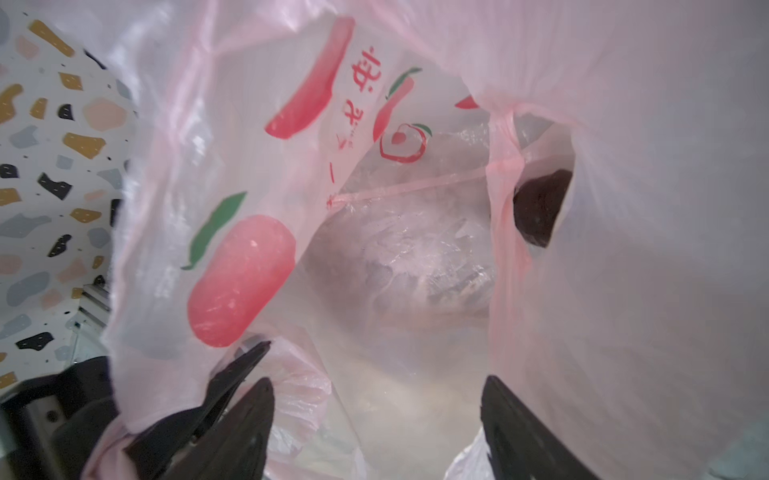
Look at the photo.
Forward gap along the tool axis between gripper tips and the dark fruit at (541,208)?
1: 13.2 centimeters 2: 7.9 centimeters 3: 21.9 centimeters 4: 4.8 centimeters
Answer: 1: 13.2 centimeters
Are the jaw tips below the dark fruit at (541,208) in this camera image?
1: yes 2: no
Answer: 1: yes
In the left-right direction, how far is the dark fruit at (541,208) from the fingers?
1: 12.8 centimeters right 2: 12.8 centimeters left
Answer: 1: 12.8 centimeters right
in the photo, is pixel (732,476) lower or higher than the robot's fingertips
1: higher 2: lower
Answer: 2: lower
